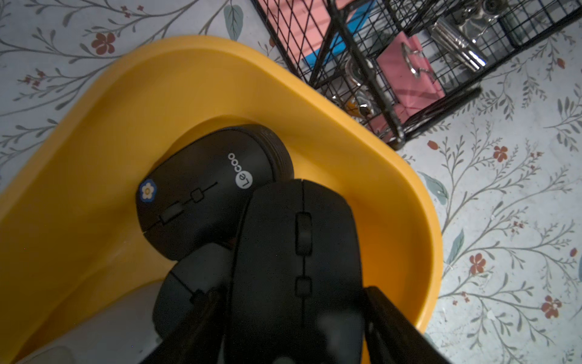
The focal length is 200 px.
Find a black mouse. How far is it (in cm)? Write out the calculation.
Position in the image: (192, 196)
Endpoints: (143, 232), (284, 146)
Size in the image = sqrt((284 - 143)^2 + (232 - 146)^2) = 165 px
True size ≈ 9.2 cm
Depth = focal length * true size / size in the image = 200 * 9.2 / 165 = 11.2 cm
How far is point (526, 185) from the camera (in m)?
0.173
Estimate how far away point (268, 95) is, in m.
0.098
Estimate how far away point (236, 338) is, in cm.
6.5
